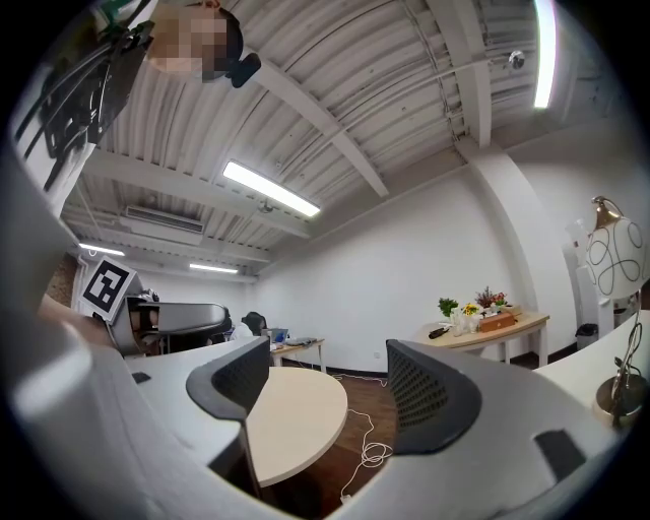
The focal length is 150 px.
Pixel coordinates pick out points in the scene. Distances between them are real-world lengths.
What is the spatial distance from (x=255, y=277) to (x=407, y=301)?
14.995 feet

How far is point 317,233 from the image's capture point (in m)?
3.14

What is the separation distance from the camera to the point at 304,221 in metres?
3.20

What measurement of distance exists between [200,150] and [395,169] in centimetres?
278.9

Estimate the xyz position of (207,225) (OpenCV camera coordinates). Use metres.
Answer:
(-2.481, -0.785, 2.696)

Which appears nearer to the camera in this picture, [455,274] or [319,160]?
[455,274]

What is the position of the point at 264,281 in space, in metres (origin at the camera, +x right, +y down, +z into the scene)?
(-1.886, 0.566, 4.484)

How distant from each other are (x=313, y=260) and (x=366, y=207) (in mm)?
1513

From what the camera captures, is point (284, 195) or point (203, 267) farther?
point (203, 267)

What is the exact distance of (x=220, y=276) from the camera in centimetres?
420.4

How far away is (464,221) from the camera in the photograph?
1594mm

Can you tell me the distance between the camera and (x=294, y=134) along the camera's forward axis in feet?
4.78

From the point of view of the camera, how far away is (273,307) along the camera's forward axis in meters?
4.01

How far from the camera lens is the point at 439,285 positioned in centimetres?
174.0

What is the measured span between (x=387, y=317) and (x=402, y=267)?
30.31 inches

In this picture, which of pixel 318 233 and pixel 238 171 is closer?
pixel 238 171

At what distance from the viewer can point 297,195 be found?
165.9 cm
